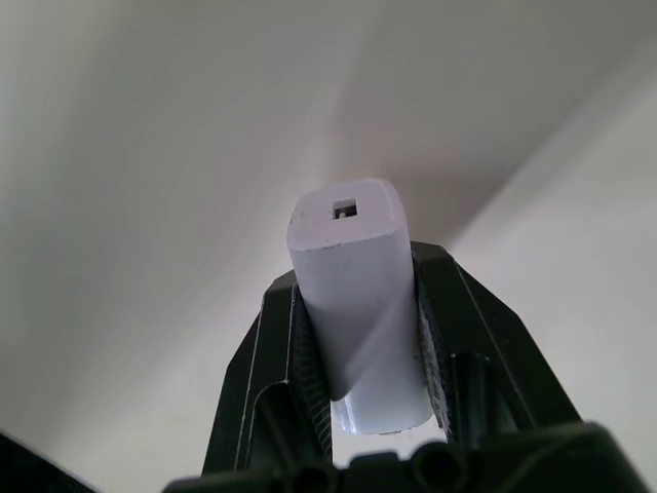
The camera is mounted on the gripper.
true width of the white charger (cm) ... 2.0
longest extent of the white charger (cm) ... 5.3
